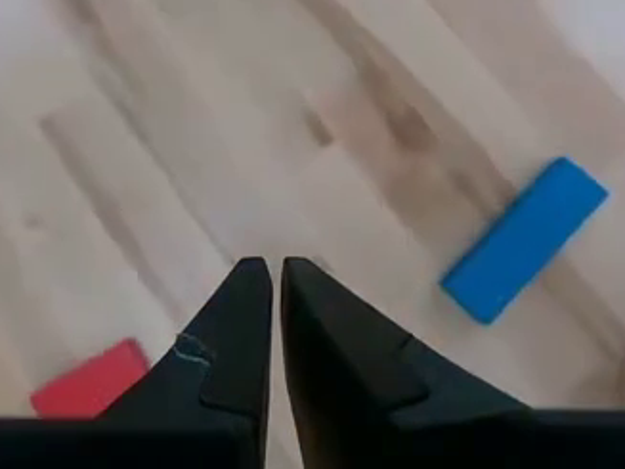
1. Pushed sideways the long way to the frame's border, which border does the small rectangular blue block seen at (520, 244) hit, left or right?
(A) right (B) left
B
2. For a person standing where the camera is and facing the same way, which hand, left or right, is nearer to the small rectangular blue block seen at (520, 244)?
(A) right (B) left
A
